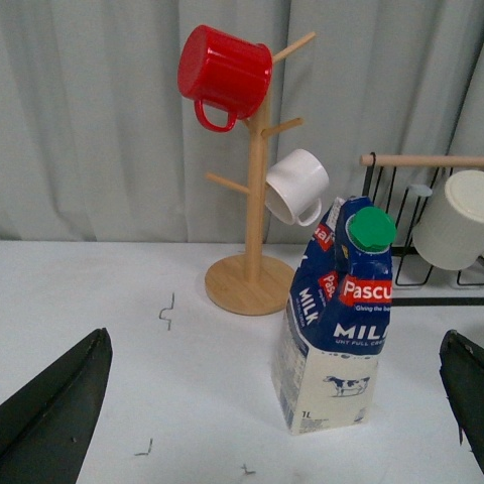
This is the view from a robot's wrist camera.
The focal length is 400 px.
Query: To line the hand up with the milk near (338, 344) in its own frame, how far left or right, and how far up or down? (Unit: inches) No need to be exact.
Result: right 3 inches, down 5 inches
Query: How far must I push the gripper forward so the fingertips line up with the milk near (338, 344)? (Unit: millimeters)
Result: 143 millimeters
